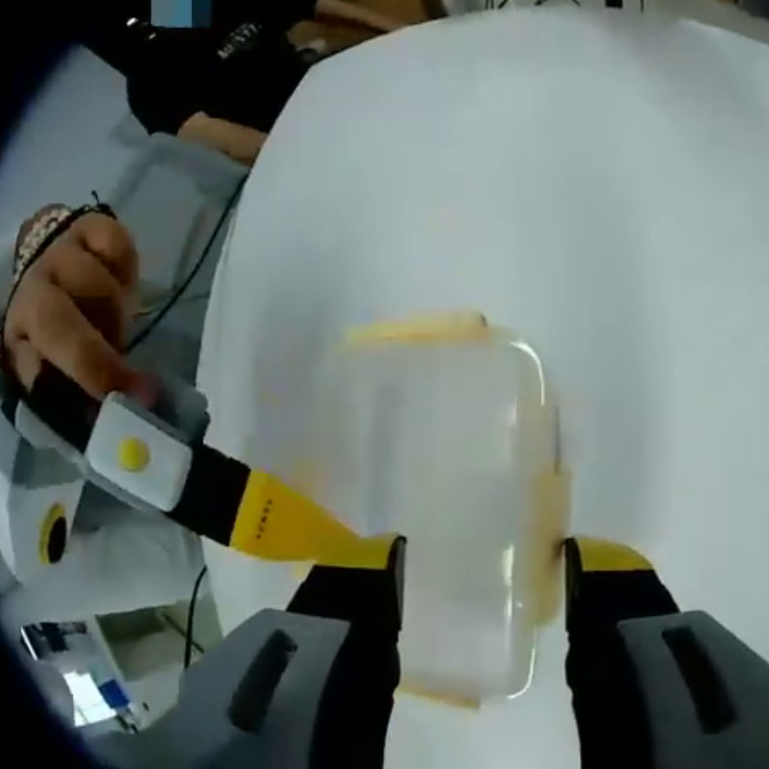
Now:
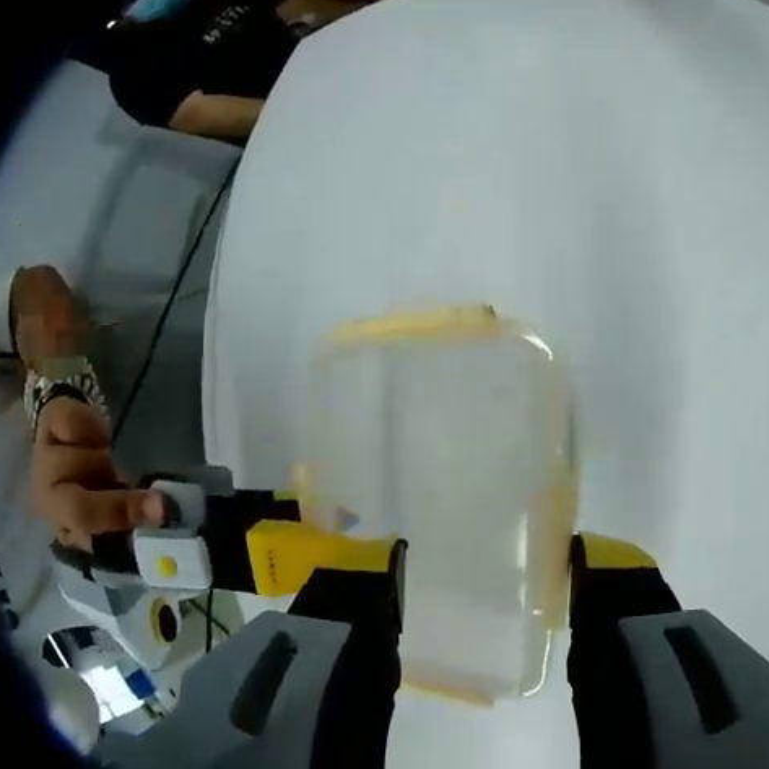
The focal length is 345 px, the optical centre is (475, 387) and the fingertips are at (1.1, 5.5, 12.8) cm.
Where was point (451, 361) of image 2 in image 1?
[445, 364]
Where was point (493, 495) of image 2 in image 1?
[485, 495]
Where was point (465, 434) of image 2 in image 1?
[459, 435]
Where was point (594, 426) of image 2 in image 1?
[581, 432]
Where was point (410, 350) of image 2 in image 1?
[406, 356]
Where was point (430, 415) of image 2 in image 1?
[425, 415]
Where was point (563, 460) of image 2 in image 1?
[551, 463]
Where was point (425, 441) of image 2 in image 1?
[420, 441]
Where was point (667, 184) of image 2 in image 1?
[651, 210]
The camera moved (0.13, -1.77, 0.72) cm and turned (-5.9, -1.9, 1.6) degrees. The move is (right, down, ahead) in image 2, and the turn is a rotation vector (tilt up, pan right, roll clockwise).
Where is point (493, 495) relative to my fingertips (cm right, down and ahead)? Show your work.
In image 1: (485, 495)
Lens distortion: small
Without the rotation = (485, 495) rotated by (5.9, 1.9, -1.6) degrees = (499, 457)
Shift in y = 457 - 495 = -38 px
Pixels from centre = 457 - 387 = 70 px
Depth = (focal length * move down - pixels from centre * move ahead) / shift = (345 * (-1.77) - 70 * 0.72) / (-38) = (-610.65 - 50.4) / (-38) = -661.05 / (-38) = 17.4 cm
Right of the camera ≈ 0.9 cm
Down from the camera ≈ 5.6 cm
From the fingertips = (right, down, depth) - fingertips = (0.9, 5.6, 17.4) - (1.1, 5.5, 12.8) = (-0.2, 0.1, 4.6) cm
If I closed now, would that point be between the fingertips? no
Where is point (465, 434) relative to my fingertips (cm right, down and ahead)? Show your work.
In image 1: (459, 435)
Lens distortion: small
Without the rotation = (459, 435) rotated by (5.9, 1.9, -1.6) degrees = (471, 399)
Shift in y = 399 - 434 = -35 px
Pixels from centre = 399 - 387 = 12 px
Depth = (focal length * move down - pixels from centre * move ahead) / shift = (345 * (-1.77) - 12 * 0.72) / (-35) = (-610.65 - 8.64) / (-35) = -619.29 / (-35) = 17.7 cm
Right of the camera = (x - centre x) * depth / focal length = (465 - 475) * 17.7 / 345 = -0.5 cm
Down from the camera = (y - centre y) * depth / focal length = (434 - 387) * 17.7 / 345 = 2.4 cm
From the fingertips = (right, down, depth) - fingertips = (-0.5, 2.4, 17.7) - (1.1, 5.5, 12.8) = (-1.6, -3.1, 4.9) cm
If I closed now, would that point be between the fingertips? no
